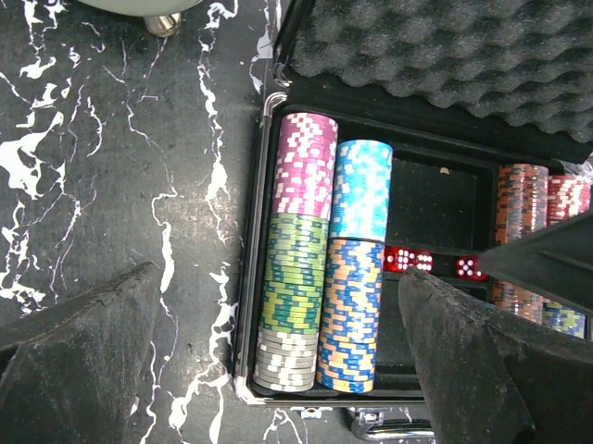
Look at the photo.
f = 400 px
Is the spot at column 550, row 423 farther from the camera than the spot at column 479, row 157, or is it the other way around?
spot at column 479, row 157

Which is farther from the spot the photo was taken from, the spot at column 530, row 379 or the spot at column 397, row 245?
spot at column 397, row 245

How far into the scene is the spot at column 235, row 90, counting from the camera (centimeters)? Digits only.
29.5

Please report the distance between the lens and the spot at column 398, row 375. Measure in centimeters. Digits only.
29.2

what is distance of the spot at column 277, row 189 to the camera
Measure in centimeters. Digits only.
26.2

